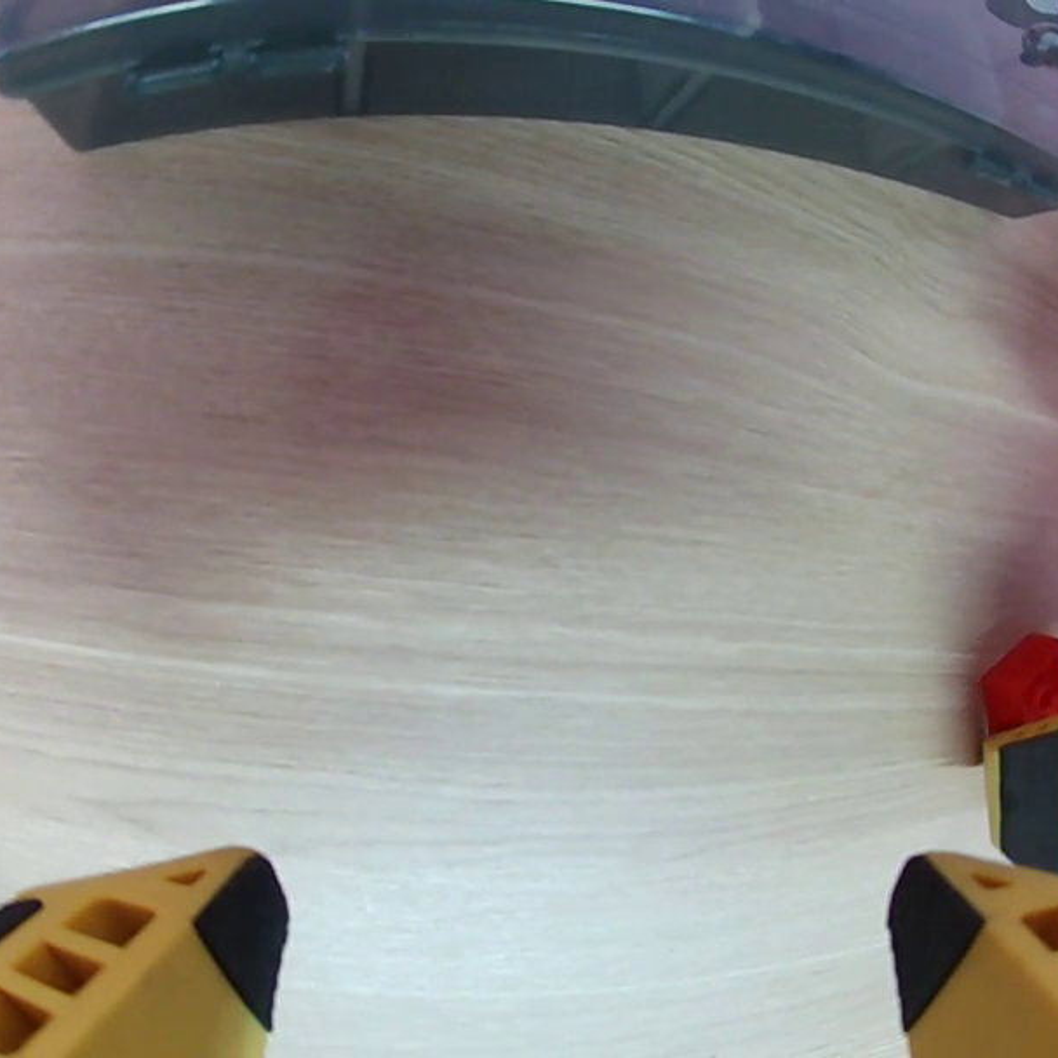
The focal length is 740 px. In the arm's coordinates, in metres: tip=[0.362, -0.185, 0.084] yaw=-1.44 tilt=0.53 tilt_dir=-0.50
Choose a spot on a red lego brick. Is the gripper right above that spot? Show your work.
Red lego brick: pixel (1032, 684)
Where the gripper would land: (479, 736)
Error right in the image ≈ 0.172 m
Error up in the image ≈ -0.003 m
Image right, in the arm's axes = (cos(yaw), sin(yaw)) = (cos(-1.44), sin(-1.44)) = (0.130, -0.991)
Image up, in the arm's axes = (-sin(yaw), cos(yaw)) = (0.991, 0.130)
Move = error right · image right + error up · image up = 0.172 · (0.130, -0.991) + (-0.003) · (0.991, 0.130) = (0.019, -0.171) m
New position = tip + move = (0.362, -0.185) + (0.019, -0.171) = (0.381, -0.356) m
Distance to move = √(0.019² + (-0.171)²) = 0.172 m
Lined up (within 0.02 m)? 0.172 ≥ 0.02, so no
